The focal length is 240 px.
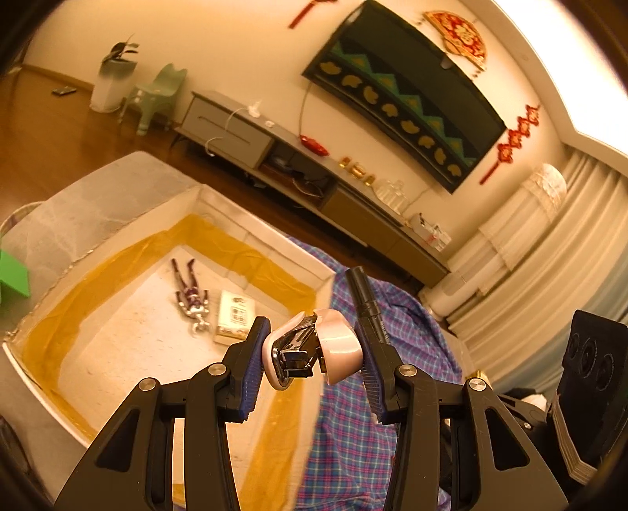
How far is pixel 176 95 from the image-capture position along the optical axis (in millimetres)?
1330

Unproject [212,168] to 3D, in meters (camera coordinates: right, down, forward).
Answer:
(-0.680, -0.648, 1.508)

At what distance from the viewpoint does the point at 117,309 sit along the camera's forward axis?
0.726 ft

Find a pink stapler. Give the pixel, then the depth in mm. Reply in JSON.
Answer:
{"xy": [338, 346], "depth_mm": 98}

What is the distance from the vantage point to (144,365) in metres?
0.20

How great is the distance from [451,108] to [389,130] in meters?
0.53

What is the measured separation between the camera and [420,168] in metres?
1.66

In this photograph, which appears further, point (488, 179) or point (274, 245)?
point (488, 179)

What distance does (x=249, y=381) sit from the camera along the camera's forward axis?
0.08 meters

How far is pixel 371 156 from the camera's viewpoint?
164.8 cm

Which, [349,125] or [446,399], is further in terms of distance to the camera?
[349,125]

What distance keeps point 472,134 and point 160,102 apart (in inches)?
89.88

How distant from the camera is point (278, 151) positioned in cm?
160.4

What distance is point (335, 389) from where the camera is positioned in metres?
0.34

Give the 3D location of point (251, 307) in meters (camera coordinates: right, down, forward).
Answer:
(-0.081, 0.065, 0.328)

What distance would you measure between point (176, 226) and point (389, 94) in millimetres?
1598

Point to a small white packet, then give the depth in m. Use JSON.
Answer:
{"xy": [234, 315], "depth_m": 0.300}

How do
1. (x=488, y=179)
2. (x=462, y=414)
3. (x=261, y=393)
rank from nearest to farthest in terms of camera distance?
(x=462, y=414) → (x=261, y=393) → (x=488, y=179)

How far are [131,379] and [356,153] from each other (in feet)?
5.93

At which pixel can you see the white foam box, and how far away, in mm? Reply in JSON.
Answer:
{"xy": [271, 236], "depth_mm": 312}
